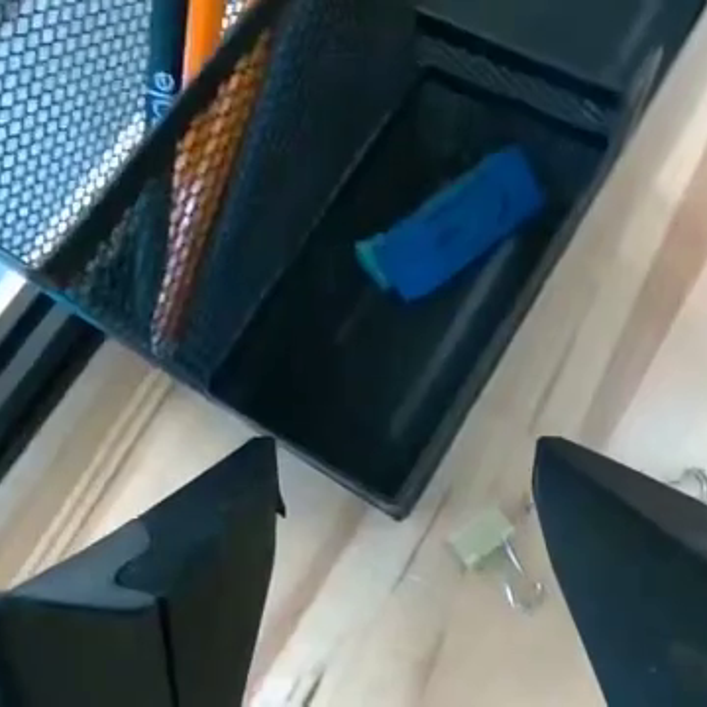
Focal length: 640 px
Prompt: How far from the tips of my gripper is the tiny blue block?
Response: 91 millimeters

